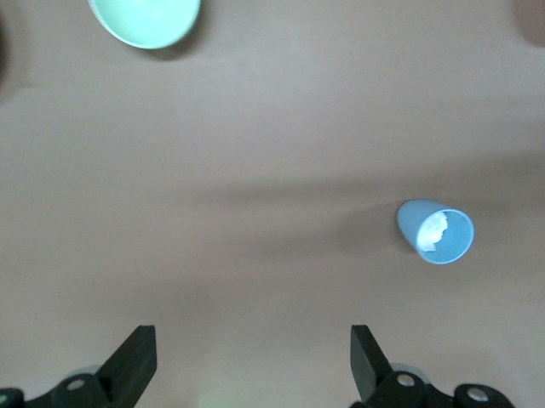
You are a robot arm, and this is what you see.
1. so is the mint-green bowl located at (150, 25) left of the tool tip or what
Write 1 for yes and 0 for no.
1
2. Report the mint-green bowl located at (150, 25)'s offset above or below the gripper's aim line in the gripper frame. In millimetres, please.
Shift 281 millimetres up.
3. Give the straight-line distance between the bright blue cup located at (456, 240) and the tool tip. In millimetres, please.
411 millimetres from the fingertips.
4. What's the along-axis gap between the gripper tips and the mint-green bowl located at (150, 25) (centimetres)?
Looks like 29.6 centimetres.
